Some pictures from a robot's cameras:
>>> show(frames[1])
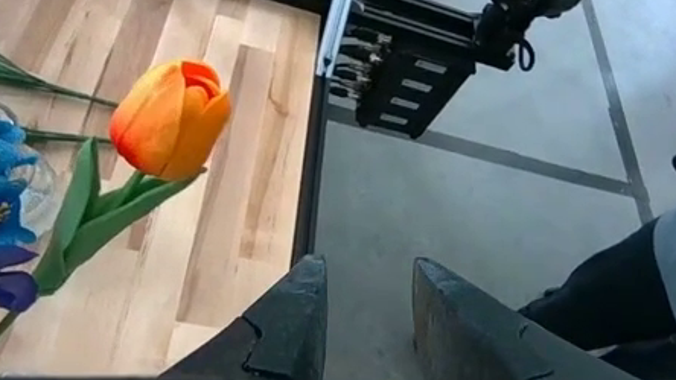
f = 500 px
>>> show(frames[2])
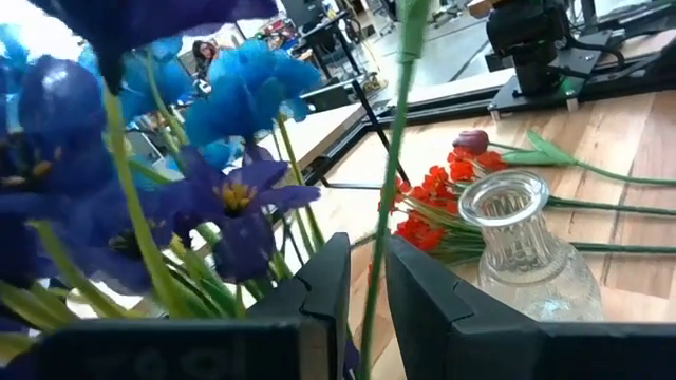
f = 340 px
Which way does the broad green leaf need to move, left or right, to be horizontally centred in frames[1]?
right

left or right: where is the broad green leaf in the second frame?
right

